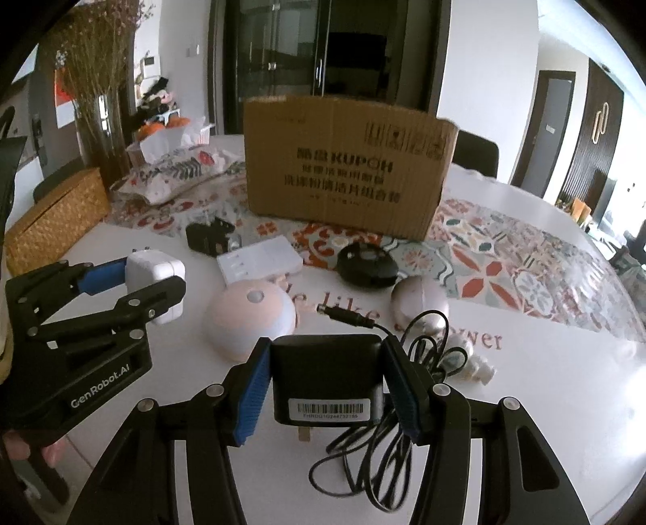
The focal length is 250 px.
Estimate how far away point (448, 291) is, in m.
0.239
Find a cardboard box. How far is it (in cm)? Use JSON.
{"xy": [347, 170], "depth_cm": 24.6}
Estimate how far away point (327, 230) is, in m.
0.300
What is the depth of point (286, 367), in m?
0.102
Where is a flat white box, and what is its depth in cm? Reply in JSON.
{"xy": [259, 263], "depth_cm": 22.8}
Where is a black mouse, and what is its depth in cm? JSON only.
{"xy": [365, 267], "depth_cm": 22.1}
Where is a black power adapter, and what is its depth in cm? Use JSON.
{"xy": [327, 374], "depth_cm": 10.0}
